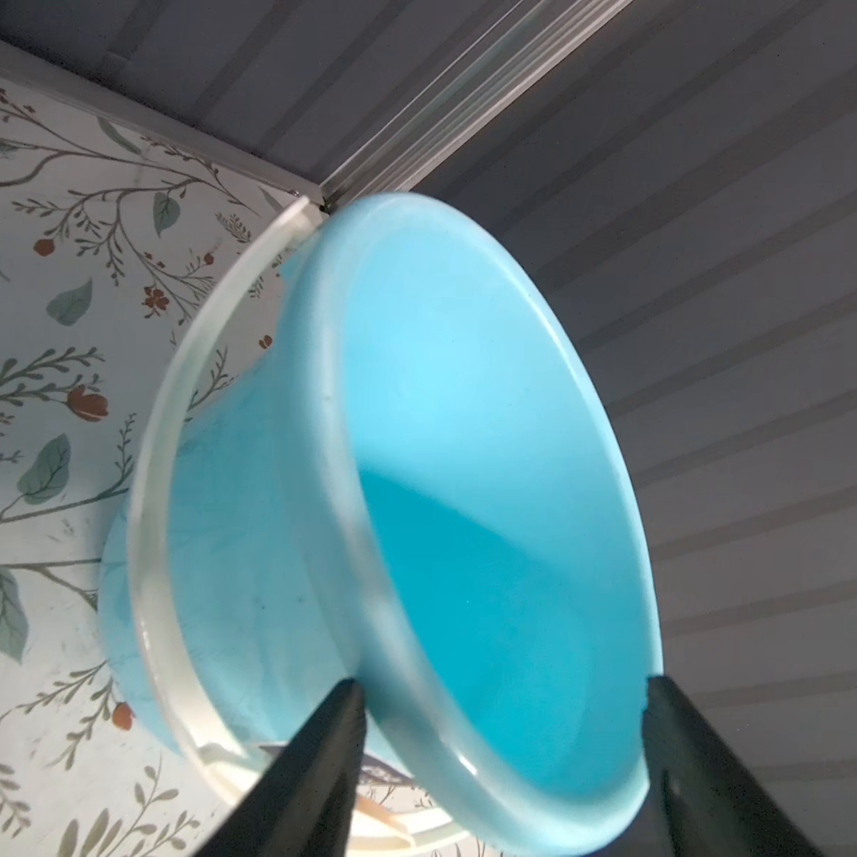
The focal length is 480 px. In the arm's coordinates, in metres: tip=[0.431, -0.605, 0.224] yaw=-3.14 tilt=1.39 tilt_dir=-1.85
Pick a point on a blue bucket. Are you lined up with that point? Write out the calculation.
Blue bucket: pixel (483, 444)
Going straight down, the gripper lands at: (48, 803)
Offset right in the image ≈ 0.049 m
Offset up in the image ≈ 0.123 m
Image right, in the arm's axes = (cos(yaw), sin(yaw)) = (cos(-3.14), sin(-3.14)) = (-1.000, -0.002)
Image up, in the arm's axes = (-sin(yaw), cos(yaw)) = (0.002, -1.000)
Move = offset right * image right + offset up * image up = 0.049 * (-1.000, -0.002) + 0.123 * (0.002, -1.000) = (-0.049, -0.123) m
New position = tip + move = (0.431, -0.605) + (-0.049, -0.123) = (0.382, -0.728) m
Length of the move = sqrt((-0.049)^2 + (-0.123)^2) = 0.132 m
Lined up (within 0.02 m)? 0.132 >= 0.02, so no
